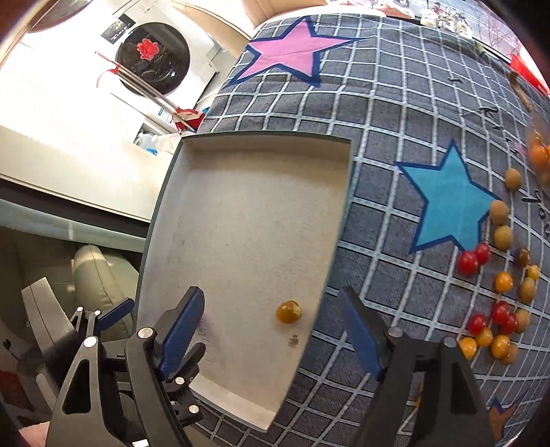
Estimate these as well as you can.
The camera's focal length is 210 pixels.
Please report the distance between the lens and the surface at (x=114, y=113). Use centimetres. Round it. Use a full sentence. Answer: The surface at (x=114, y=113) lies at roughly 71 cm from the camera.
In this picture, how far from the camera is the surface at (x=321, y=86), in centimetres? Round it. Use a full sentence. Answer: The surface at (x=321, y=86) has a depth from the camera of 23 cm.
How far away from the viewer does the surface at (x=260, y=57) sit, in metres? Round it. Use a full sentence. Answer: The camera sees the surface at (x=260, y=57) at a depth of 0.29 m.
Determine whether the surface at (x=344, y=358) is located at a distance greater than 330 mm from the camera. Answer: no
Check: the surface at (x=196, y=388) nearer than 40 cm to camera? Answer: yes
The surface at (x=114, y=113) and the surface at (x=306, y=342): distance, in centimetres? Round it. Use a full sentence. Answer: distance from the surface at (x=114, y=113) to the surface at (x=306, y=342) is roughly 120 cm
